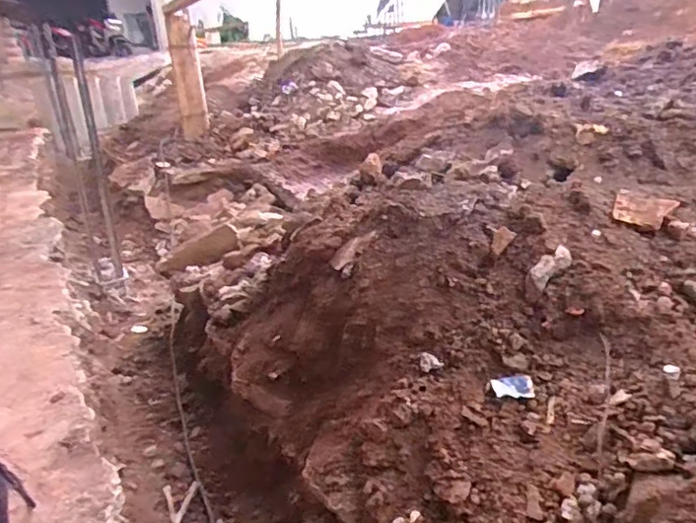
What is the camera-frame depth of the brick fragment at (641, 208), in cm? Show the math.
Opposite edges: (616, 193), (678, 206)
Physical span parallel to the image plane ≈ 10.5 cm
Apparent span = √((678 - 616)² + (206 - 193)²) = 63 px
Focal length ≈ 570 px
Depth = focal length · physical span / apparent span = 570 · 10.5 / 63 = 95.0 cm
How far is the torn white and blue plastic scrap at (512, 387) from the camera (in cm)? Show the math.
Opposite edges: (490, 386), (534, 386)
Physical span parallel to the image plane ≈ 6.5 cm
Apparent span = 534 - 490 = 44 px
Depth = focal length · physical span / apparent span = 570 · 6.5 / 44 = 84.2 cm
